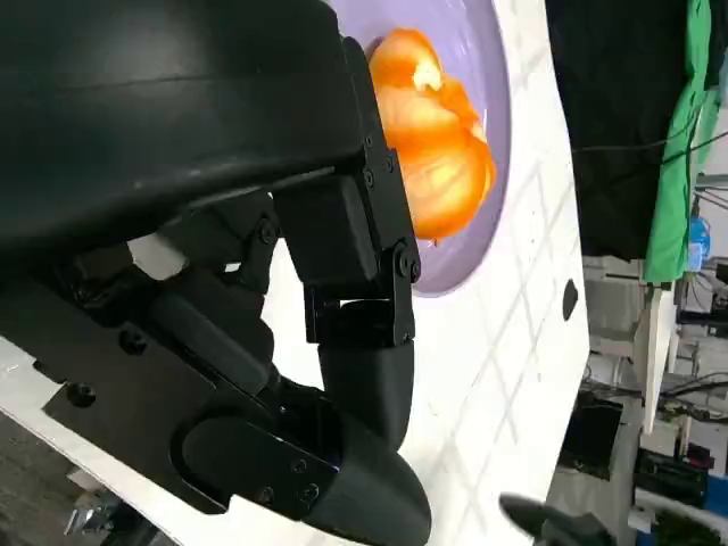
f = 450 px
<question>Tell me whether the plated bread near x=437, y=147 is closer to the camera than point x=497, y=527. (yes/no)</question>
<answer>yes</answer>
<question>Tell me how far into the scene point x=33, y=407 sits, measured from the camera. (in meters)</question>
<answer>0.140 metres, roughly.</answer>
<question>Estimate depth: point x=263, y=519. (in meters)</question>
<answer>Estimated at 0.214 metres.</answer>
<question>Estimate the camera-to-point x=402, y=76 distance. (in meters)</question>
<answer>Maybe 0.210 metres.</answer>
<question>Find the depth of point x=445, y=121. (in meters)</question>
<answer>I'd say 0.214 metres.</answer>
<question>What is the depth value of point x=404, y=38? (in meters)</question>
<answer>0.218 metres or so.</answer>
